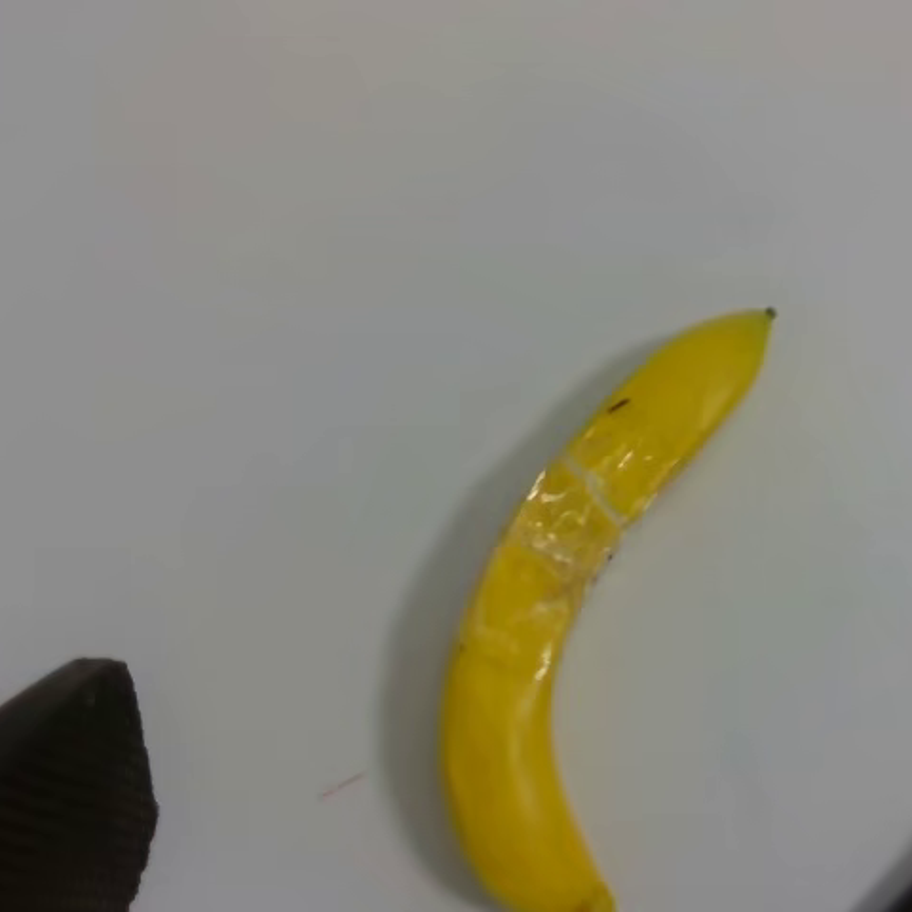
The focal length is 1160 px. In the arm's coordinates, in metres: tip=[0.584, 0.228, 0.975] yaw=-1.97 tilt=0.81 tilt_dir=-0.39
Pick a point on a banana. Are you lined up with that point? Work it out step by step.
Banana: at (519, 836)
Spot straight below the gripper: (611, 861)
Error right in the image ≈ -0.023 m
Error up in the image ≈ 0.006 m
Image right, in the arm's axes = (cos(yaw), sin(yaw)) = (cos(-1.97), sin(-1.97)) = (-0.389, -0.921)
Image up, in the arm's axes = (-sin(yaw), cos(yaw)) = (0.921, -0.389)
Move = error right · image right + error up · image up = -0.023 · (-0.389, -0.921) + 0.006 · (0.921, -0.389) = (0.014, 0.019) m
New position = tip + move = (0.584, 0.228) + (0.014, 0.019) = (0.598, 0.247) m
Length of the move = √(0.014² + 0.019²) = 0.024 m
Lined up (within 0.02 m)? 0.024 ≥ 0.02, so no
